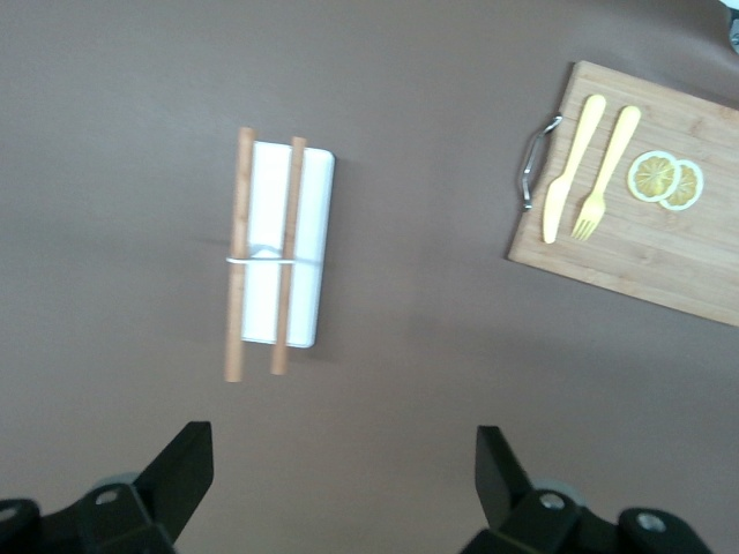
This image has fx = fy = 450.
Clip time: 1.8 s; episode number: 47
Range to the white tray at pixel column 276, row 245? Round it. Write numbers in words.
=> Nineteen inches
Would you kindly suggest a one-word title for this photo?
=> Tabletop
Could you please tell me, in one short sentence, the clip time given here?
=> The clip time is 1.8 s.
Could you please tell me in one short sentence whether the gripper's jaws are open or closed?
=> The gripper's jaws are open.
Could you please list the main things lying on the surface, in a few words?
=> Cutting board, knife, fork, citrus slices, white rack with wooden rods
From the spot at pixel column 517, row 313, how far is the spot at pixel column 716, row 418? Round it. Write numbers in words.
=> Twelve inches
